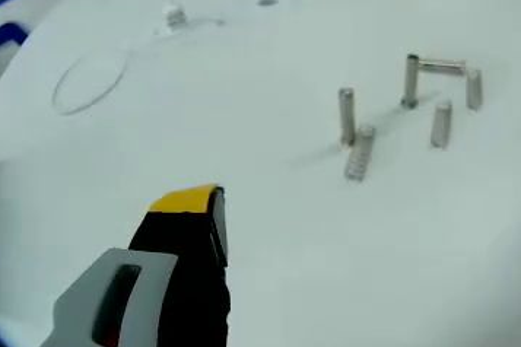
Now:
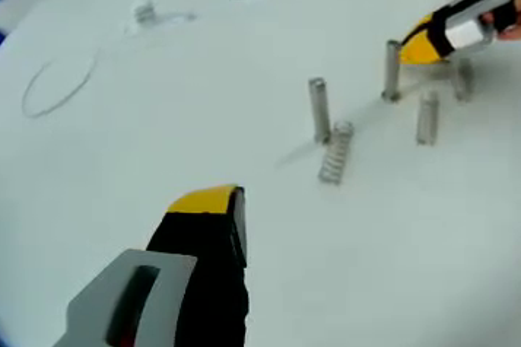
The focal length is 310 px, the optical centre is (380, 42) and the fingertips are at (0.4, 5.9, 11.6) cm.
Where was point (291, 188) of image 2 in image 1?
[316, 186]
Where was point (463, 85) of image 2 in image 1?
[474, 94]
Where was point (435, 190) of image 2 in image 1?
[447, 188]
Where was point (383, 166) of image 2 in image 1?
[401, 167]
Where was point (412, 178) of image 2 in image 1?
[427, 178]
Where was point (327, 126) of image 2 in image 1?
[353, 129]
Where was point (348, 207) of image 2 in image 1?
[369, 205]
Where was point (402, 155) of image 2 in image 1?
[418, 157]
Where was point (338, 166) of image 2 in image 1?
[361, 166]
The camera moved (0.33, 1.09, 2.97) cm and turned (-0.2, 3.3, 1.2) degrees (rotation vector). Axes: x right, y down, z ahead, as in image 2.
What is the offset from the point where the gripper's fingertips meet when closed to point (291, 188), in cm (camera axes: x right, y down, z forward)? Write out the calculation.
Same point in image 1: (316, 186)
Lens distortion: too large to triangulate
Estimated depth ≈ 19.3 cm
Right of the camera ≈ -6.2 cm
Down from the camera ≈ 10.2 cm
Offset = (right, down, depth) − fingertips = (-6.2, 10.2, 19.3) − (0.4, 5.9, 11.6) = (-6.6, 4.3, 7.7) cm
Would the fingertips close on that exact spot? no
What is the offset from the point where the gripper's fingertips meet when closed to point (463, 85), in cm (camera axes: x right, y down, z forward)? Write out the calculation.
Same point in image 1: (474, 94)
Lens distortion: small
Corrected for the turn = (474, 94) rotated by (0.2, -3.3, -1.2) degrees = (456, 90)
Disparity in x = 456 − 463 = -7 px, too small to triangulate
Estimated depth ≈ 28.7 cm
Right of the camera ≈ 7.9 cm
Down from the camera ≈ 4.1 cm
Offset = (right, down, depth) − fingertips = (7.9, 4.1, 28.7) − (0.4, 5.9, 11.6) = (7.5, -1.8, 17.1) cm
Would the fingertips close on that exact spot? no
